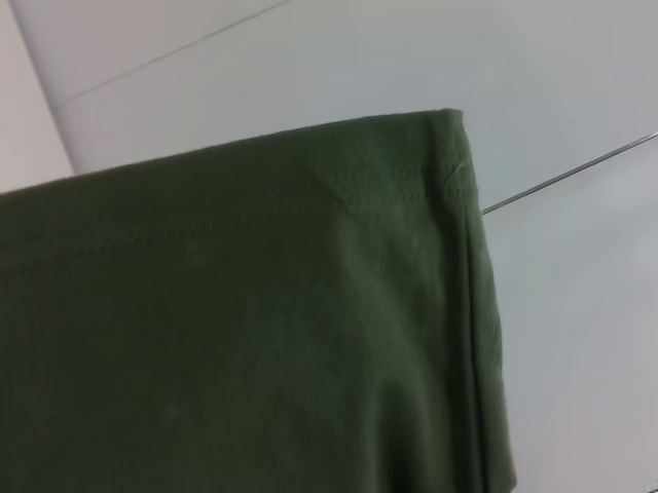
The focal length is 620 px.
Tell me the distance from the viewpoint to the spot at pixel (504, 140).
about 79.2 cm
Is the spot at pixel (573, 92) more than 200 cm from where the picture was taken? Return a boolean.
false
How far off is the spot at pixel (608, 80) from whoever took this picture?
about 78.3 cm
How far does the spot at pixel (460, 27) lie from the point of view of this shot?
about 81.8 cm
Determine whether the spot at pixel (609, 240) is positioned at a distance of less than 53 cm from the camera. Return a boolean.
false
